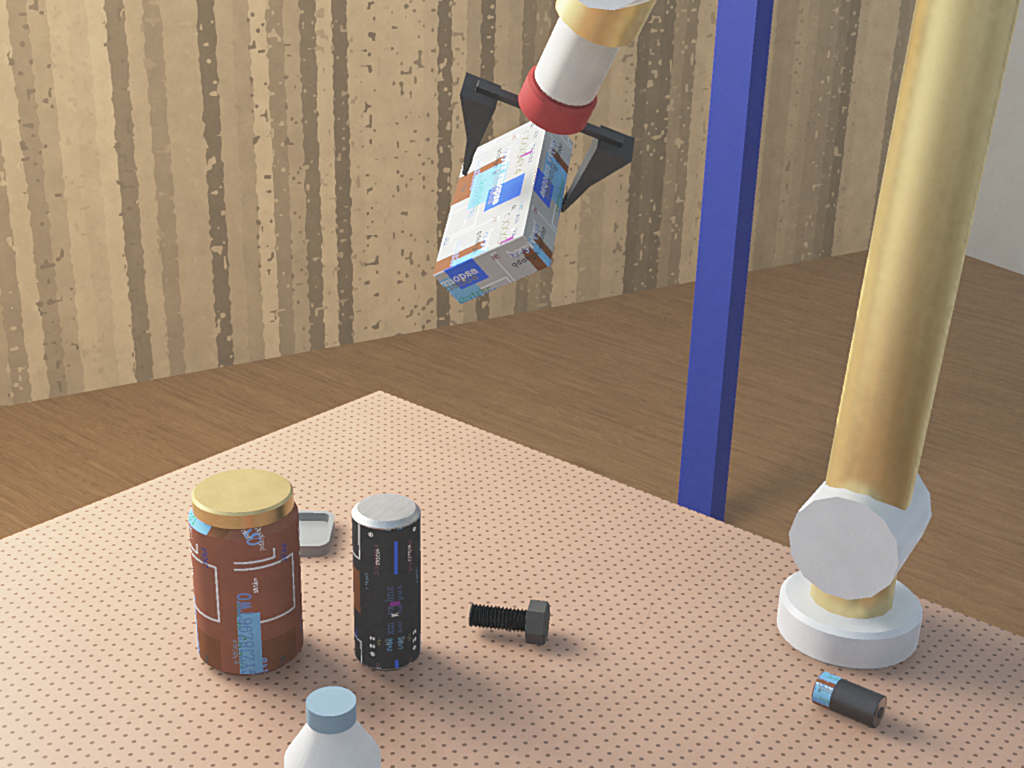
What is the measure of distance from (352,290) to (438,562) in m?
2.73

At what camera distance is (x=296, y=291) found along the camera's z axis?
12.536 ft

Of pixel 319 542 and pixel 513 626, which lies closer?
pixel 513 626

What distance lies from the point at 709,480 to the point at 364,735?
2.15m

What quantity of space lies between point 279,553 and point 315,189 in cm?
280.3

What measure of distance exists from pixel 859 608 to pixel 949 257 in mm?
298

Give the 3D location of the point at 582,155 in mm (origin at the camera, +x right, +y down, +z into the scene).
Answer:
(213, -691, 4168)

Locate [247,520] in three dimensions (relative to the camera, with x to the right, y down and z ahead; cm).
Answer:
(-19.6, 10.1, 102.2)

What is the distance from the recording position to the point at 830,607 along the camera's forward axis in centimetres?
111.7

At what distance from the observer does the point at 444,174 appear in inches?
155.10

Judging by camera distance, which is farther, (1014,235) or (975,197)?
(1014,235)

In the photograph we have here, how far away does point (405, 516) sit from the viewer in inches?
41.04

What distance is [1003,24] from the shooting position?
0.93 meters

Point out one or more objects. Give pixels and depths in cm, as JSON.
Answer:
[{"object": "can", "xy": [387, 581], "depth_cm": 105.1}, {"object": "box", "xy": [504, 213], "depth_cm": 115.0}]

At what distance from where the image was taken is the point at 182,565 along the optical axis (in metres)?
1.23

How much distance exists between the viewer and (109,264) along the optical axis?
11.534 feet

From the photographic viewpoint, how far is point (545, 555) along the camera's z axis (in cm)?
126.2

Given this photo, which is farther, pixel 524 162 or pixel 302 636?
pixel 524 162
